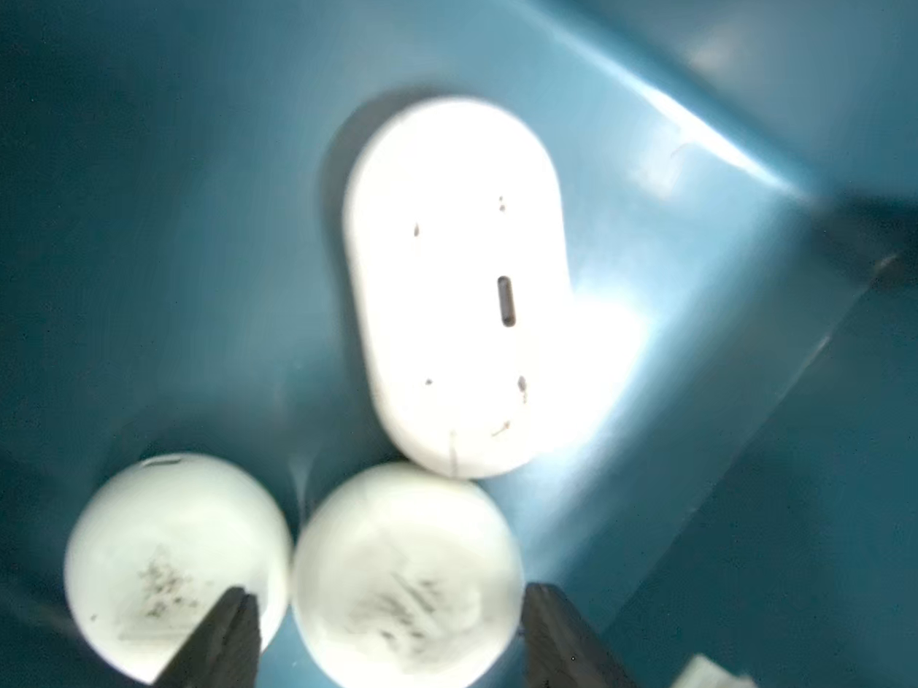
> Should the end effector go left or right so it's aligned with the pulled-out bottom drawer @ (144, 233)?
Left, I think.
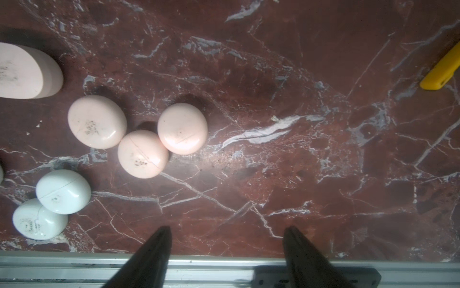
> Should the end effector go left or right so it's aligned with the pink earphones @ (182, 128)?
Left, I think.
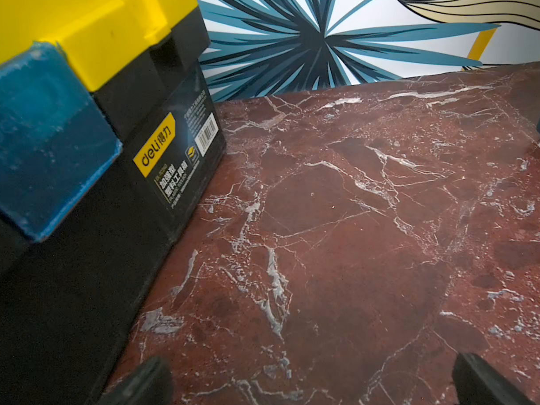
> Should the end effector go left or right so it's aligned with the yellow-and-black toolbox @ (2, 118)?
Left, I think.
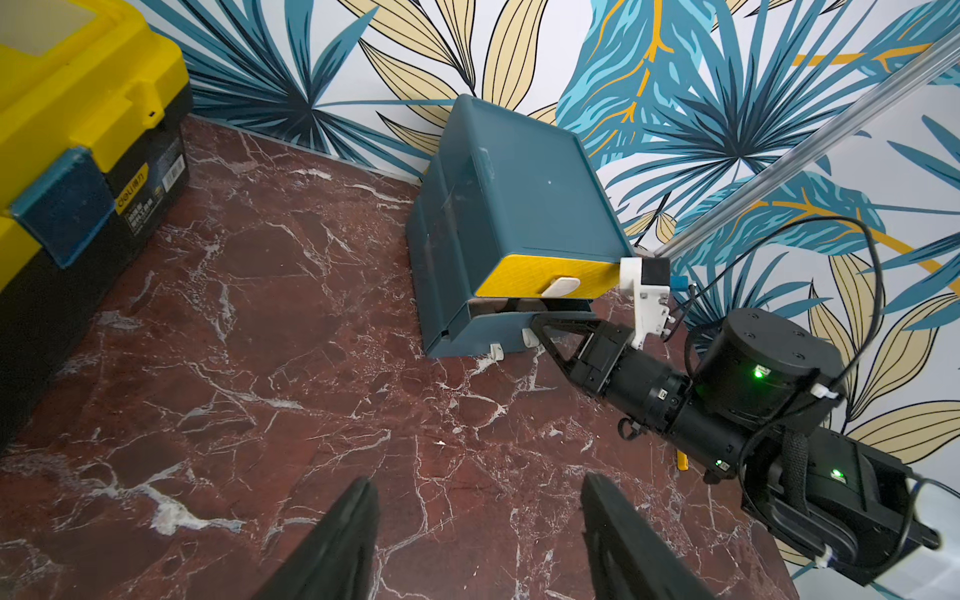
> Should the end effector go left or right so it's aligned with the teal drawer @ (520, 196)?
Right, I think.
